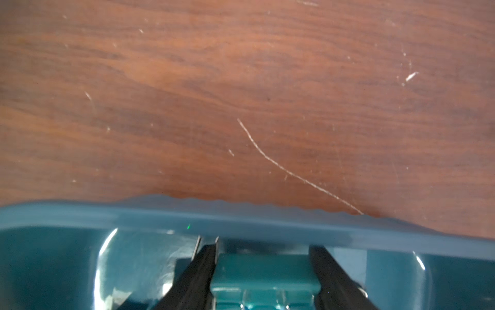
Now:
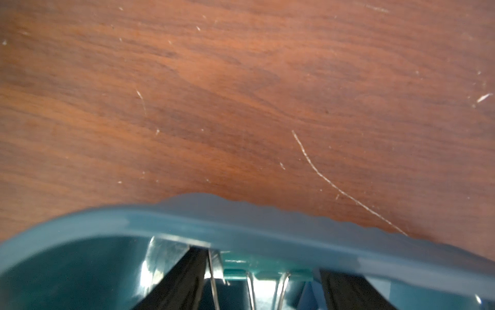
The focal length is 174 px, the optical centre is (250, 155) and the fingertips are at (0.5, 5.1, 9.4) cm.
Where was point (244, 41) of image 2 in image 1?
[186, 40]
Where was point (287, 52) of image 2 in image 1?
[227, 47]
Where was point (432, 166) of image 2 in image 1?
[372, 142]
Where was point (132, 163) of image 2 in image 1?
[85, 162]
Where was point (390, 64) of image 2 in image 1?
[323, 52]
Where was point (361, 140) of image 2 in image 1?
[303, 123]
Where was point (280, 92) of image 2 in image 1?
[223, 84]
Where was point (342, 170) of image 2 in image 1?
[288, 152]
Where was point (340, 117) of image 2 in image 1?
[282, 103]
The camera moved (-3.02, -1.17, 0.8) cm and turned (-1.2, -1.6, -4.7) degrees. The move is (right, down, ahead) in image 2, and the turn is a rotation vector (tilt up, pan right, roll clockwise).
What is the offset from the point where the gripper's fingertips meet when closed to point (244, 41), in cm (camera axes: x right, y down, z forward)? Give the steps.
Match in image 1: (186, 40)
Lens distortion: small
With the camera's turn undone = (186, 40) rotated by (1.2, 1.6, 4.7) degrees = (200, 31)
Disparity in x = 200 − 244 = -44 px
Pixels from centre = 200 − 250 = -50 px
Depth = (focal length × move right − pixels from centre × move ahead) ÷ disparity = (174 × (-3.02) − (-50) × 0.8) ÷ (-44) = (-525.48 − (-40)) ÷ (-44) = -485.48 ÷ (-44) = 11.0 cm
Right of the camera ≈ -0.4 cm
Down from the camera ≈ -6.7 cm
Offset = (right, down, depth) − fingertips = (-0.4, -6.7, 11.0) − (0.5, 5.1, 9.4) = (-0.9, -11.8, 1.6) cm
Between the fingers? no
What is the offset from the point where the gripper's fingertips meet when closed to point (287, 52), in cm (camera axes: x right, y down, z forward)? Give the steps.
Match in image 1: (227, 47)
Lens distortion: small
With the camera's turn undone = (227, 47) rotated by (1.2, 1.6, 4.7) degrees = (241, 41)
Disparity in x = 241 − 287 = -46 px
Pixels from centre = 241 − 250 = -9 px
Depth = (focal length × move right − pixels from centre × move ahead) ÷ disparity = (174 × (-3.02) − (-9) × 0.8) ÷ (-46) = (-525.48 − (-7.2)) ÷ (-46) = -518.28 ÷ (-46) = 11.3 cm
Right of the camera ≈ 2.4 cm
Down from the camera ≈ -6.2 cm
Offset = (right, down, depth) − fingertips = (2.4, -6.2, 11.3) − (0.5, 5.1, 9.4) = (1.9, -11.3, 1.9) cm
Between the fingers? no
